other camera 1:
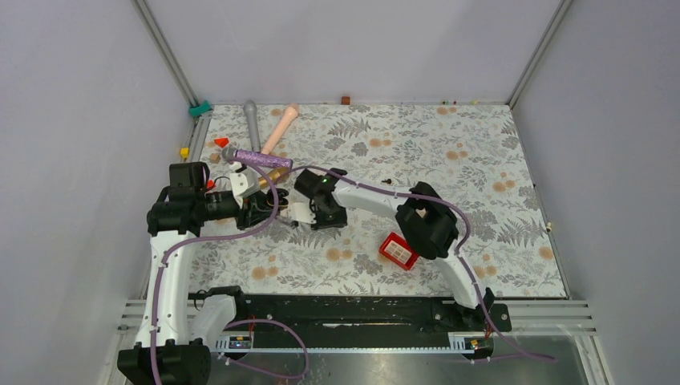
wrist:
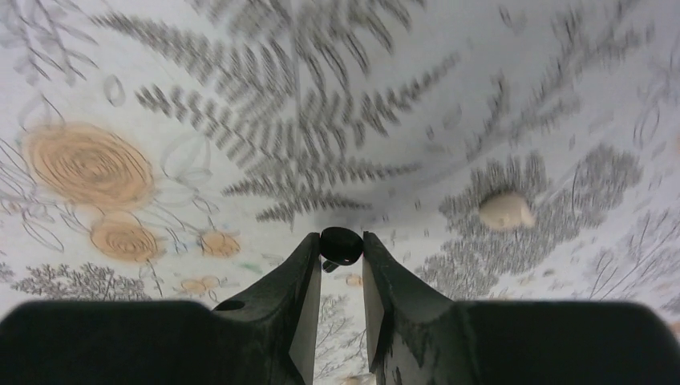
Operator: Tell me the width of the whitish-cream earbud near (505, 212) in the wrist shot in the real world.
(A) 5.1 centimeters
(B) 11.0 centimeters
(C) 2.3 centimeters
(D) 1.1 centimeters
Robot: (C) 2.3 centimeters
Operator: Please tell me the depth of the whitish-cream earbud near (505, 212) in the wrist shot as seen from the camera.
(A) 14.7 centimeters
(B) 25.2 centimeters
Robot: (A) 14.7 centimeters
